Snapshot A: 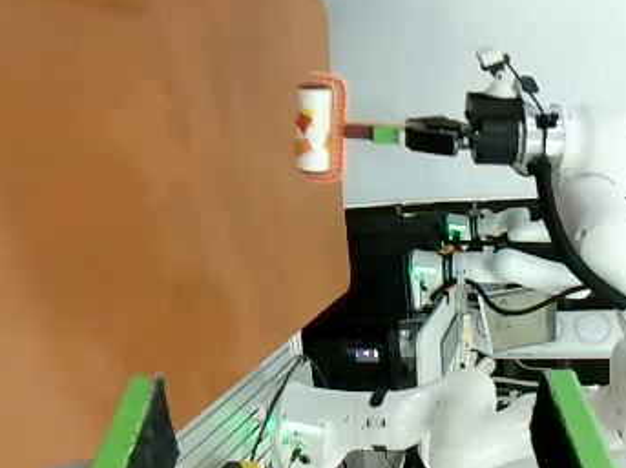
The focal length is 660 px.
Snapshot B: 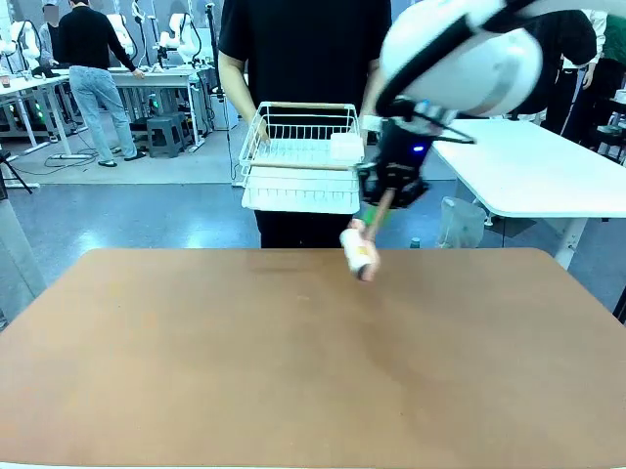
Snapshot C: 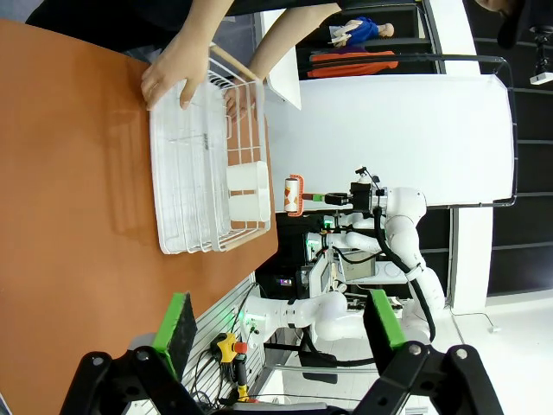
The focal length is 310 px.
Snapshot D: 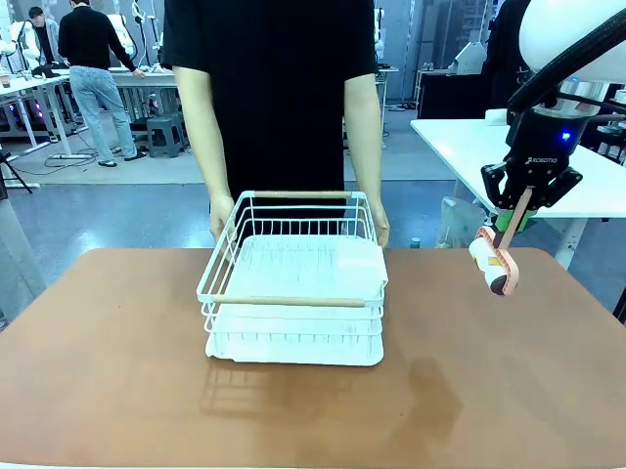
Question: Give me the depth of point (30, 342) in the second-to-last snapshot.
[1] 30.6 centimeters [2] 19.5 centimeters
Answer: [1] 30.6 centimeters

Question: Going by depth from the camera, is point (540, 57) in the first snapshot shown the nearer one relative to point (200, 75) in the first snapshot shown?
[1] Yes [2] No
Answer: [2] No

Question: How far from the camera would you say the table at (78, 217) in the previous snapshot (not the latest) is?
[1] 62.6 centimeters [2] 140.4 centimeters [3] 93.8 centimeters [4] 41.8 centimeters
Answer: [4] 41.8 centimeters

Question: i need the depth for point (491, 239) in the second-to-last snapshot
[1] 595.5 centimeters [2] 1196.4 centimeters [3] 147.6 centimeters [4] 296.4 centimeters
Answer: [4] 296.4 centimeters

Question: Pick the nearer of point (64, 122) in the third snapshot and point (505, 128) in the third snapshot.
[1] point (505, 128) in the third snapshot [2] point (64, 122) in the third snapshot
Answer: [2] point (64, 122) in the third snapshot

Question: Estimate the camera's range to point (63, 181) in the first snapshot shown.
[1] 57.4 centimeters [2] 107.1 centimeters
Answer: [1] 57.4 centimeters

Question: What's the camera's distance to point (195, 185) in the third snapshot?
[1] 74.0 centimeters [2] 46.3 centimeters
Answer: [1] 74.0 centimeters

